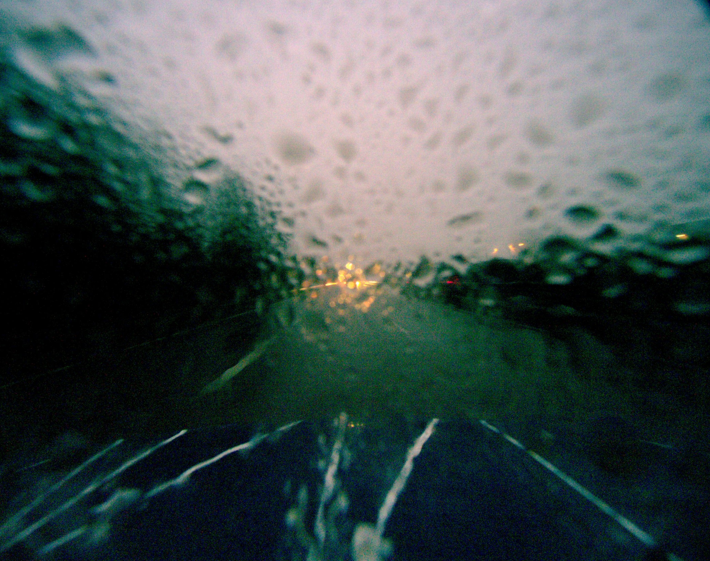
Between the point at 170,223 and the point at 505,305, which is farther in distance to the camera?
the point at 170,223

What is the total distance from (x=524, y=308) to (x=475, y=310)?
2.50 meters

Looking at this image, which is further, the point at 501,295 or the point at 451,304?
the point at 451,304

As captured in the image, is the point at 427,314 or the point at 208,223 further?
the point at 208,223

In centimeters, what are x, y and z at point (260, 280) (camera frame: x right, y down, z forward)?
(-1207, -2, 3381)

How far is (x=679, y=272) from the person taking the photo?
58.0 feet

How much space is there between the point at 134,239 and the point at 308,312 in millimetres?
9813

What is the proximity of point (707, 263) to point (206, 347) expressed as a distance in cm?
2872

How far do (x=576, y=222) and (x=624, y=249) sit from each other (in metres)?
4.25

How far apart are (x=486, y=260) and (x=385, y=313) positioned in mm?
38782

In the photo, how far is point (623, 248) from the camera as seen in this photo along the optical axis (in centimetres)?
2647

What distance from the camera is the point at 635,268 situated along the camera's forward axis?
1972 cm

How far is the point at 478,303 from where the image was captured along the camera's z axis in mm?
14994

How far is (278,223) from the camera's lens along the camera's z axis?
33.1 meters

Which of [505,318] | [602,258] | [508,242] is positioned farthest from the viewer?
[508,242]

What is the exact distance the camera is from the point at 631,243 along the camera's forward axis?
78.5 feet

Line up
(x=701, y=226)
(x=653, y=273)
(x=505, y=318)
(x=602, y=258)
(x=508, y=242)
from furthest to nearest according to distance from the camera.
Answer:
(x=701, y=226), (x=508, y=242), (x=602, y=258), (x=653, y=273), (x=505, y=318)

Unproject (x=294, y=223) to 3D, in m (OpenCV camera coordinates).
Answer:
(-8.21, -7.60, 35.69)

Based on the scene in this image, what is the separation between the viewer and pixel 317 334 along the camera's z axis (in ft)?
27.5

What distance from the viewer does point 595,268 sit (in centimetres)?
2372

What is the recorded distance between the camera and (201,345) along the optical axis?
7.59 m

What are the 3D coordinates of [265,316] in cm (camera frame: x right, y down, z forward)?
(-486, 192, 1429)

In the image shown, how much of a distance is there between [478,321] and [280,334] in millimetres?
7018
